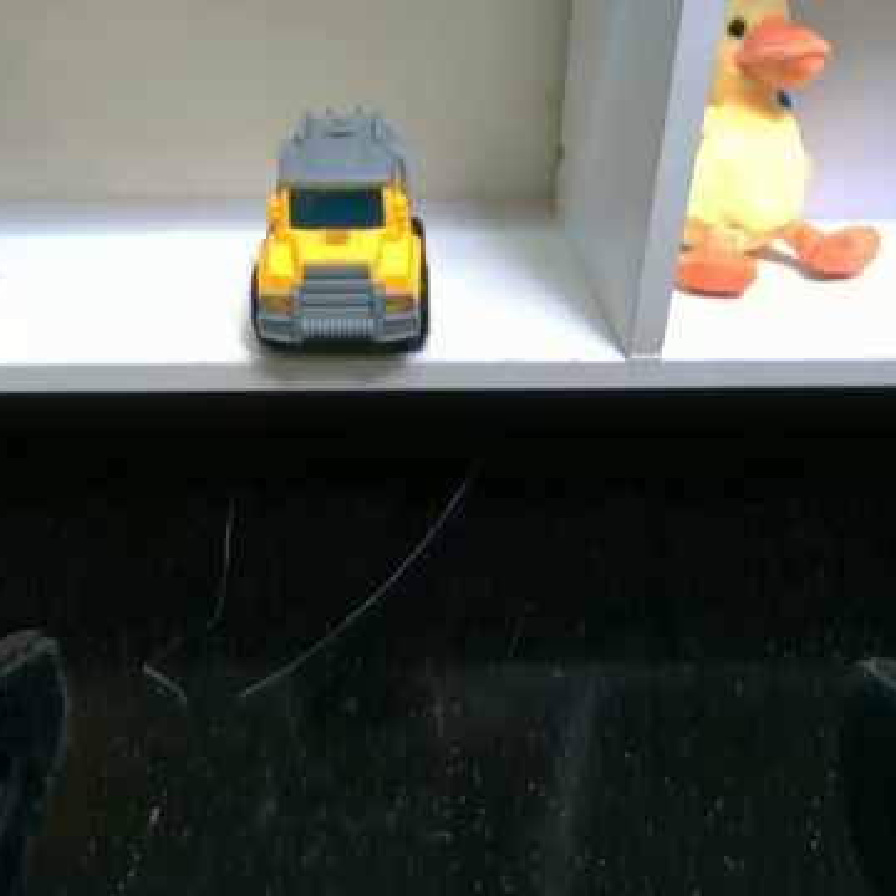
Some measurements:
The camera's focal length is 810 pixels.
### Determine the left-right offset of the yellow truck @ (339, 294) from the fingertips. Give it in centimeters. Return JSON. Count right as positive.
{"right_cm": -3.5}

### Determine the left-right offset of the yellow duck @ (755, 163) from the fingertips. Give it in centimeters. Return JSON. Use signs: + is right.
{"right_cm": 12.7}

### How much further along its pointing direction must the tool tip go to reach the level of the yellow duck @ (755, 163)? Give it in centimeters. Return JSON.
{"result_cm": 29.4}

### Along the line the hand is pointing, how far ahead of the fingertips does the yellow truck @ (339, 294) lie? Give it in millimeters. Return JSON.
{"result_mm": 190}

